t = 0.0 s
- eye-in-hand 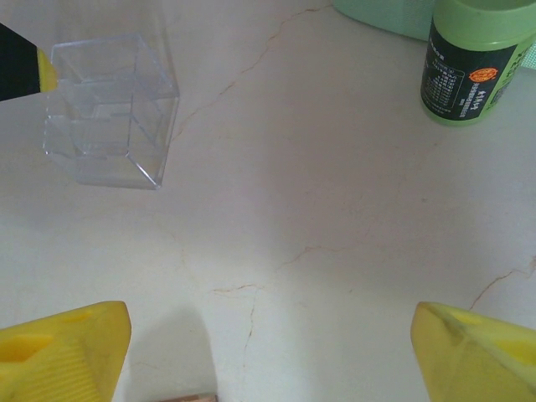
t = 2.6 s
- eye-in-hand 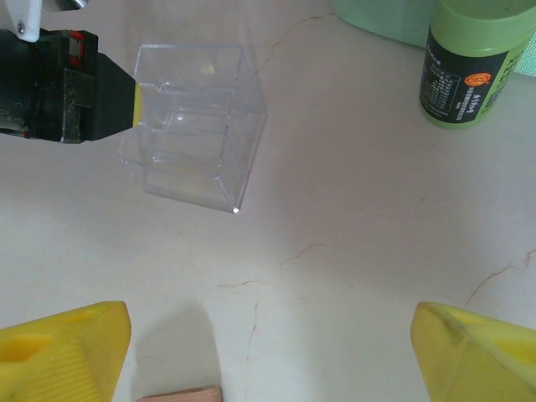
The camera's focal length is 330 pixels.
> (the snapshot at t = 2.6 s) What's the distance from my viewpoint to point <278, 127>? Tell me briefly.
Its depth is about 11.3 in.
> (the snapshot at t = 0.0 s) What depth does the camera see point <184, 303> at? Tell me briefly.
The camera is 10.5 in from point <184, 303>.
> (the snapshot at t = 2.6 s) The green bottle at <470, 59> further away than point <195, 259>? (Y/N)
N
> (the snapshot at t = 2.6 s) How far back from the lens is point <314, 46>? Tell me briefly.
Depth: 11.6 in.
